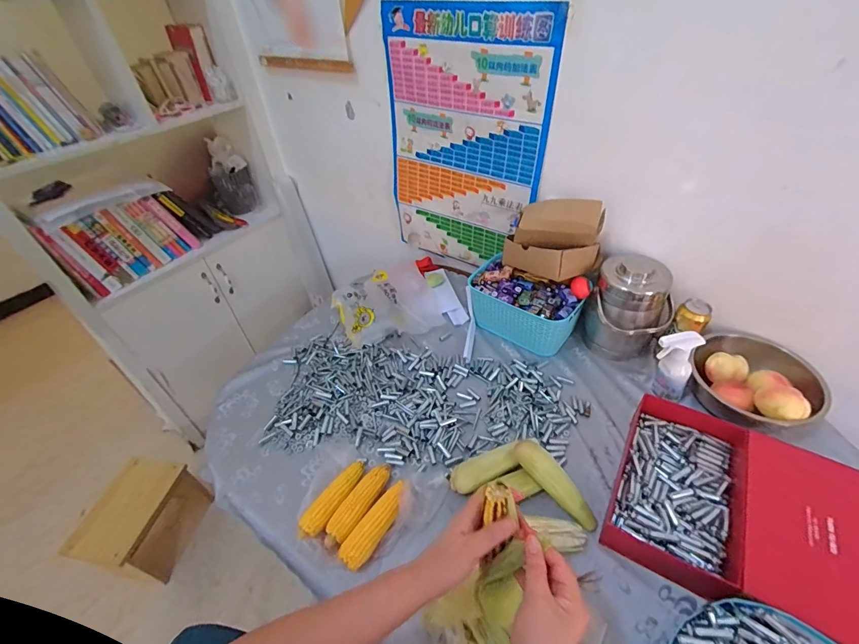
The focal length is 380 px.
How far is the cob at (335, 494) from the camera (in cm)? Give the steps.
Opposite edges: (357, 460), (302, 535)
Real span ≈ 17.7 cm
Apparent span = sqrt((357 - 302)^2 + (535 - 460)^2) = 93 px
Depth = focal length * real span / apparent span = 380 * 17.7 / 93 = 72.3 cm
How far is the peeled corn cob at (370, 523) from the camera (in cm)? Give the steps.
Opposite edges: (405, 483), (343, 564)
Real span ≈ 18.0 cm
Apparent span = sqrt((405 - 343)^2 + (564 - 483)^2) = 102 px
Depth = focal length * real span / apparent span = 380 * 18.0 / 102 = 67.1 cm
